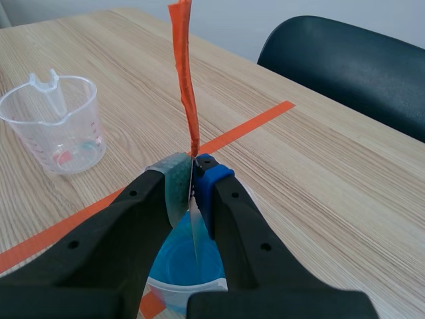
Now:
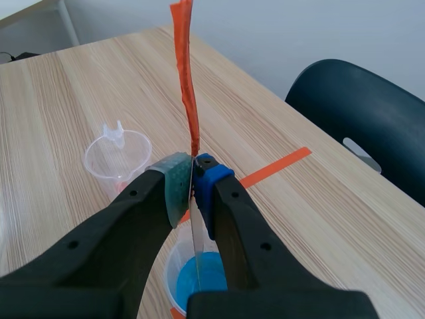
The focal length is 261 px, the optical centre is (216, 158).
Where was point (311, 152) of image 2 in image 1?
[294, 105]
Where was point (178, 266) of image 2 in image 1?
hidden
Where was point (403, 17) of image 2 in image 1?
out of view
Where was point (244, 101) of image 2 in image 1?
[211, 65]
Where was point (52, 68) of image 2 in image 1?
out of view
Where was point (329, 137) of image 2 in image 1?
[311, 91]
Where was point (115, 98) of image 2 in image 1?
[57, 71]
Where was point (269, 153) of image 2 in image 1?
[247, 109]
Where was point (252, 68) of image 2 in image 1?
hidden
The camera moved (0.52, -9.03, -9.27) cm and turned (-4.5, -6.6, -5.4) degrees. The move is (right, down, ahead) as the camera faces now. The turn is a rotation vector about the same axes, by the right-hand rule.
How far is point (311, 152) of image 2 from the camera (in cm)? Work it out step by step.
Same point in image 1: (294, 105)
Lens distortion: small
Corrected for the turn = (294, 105) rotated by (4.5, 6.6, 5.4) degrees = (336, 90)
Disparity in y = 90 − 152 = -62 px
Pixels from centre = 90 − 158 = -68 px
Depth = (focal length × move down − pixels from centre × move ahead) ÷ disparity = (261 × (-9.03) − (-68) × (-9.27)) ÷ (-62) = (-2356.83 − 630.36) ÷ (-62) = -2987.19 ÷ (-62) = 48.2 cm
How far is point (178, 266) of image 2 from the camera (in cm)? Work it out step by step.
Same point in image 1: hidden, so can't triangulate
Depth by eye ≈ 30.2 cm
